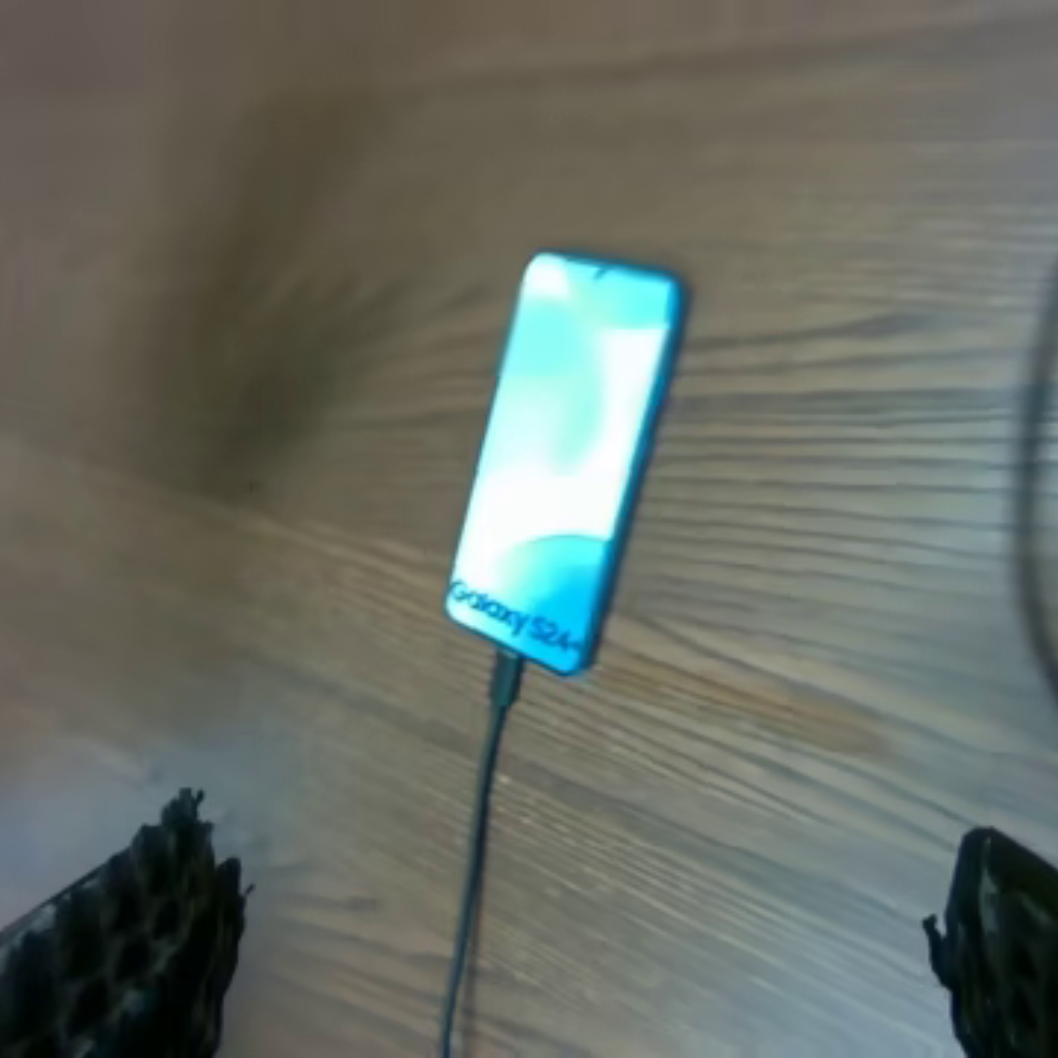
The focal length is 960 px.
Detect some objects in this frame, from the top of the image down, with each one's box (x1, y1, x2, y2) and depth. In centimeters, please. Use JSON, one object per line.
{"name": "blue smartphone", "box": [447, 253, 685, 676], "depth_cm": 36.9}
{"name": "black cable", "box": [438, 652, 523, 1058], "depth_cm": 39.4}

